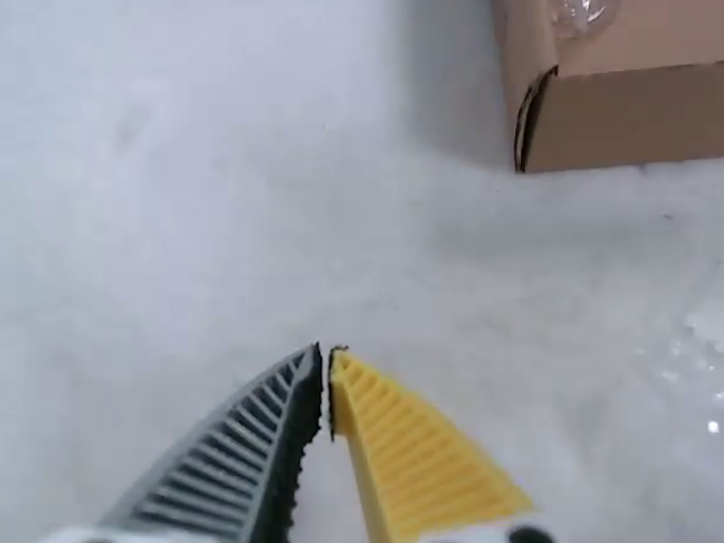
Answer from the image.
Estimate depth: the spot at (556, 105). No need to be exact.
14 cm
What's the distance from my viewpoint to the spot at (486, 225)? No need to be exact.
18 cm
Which of the spot at (190, 368) and the spot at (198, 540) is at the greater distance from the camera?
the spot at (190, 368)
Please tell me whether the spot at (166, 202) or the spot at (683, 256) is farther from the camera.
the spot at (166, 202)
Has the spot at (233, 223) got more than 26 cm of space between it and the camera? Return a boolean.
false
How far is the spot at (198, 540) located from the spot at (683, 256)? No need to be exact.
16 cm
